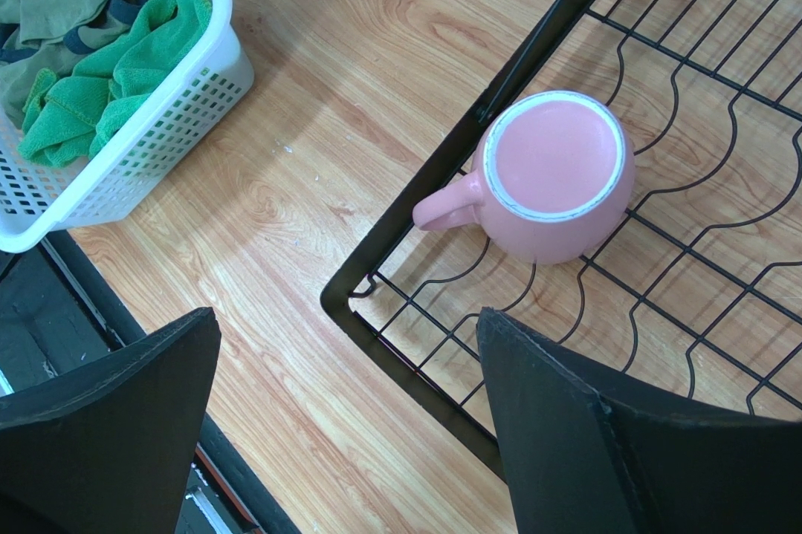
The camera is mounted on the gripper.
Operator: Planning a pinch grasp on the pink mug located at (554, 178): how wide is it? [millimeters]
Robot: 78mm
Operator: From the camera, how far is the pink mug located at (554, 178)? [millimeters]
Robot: 205mm
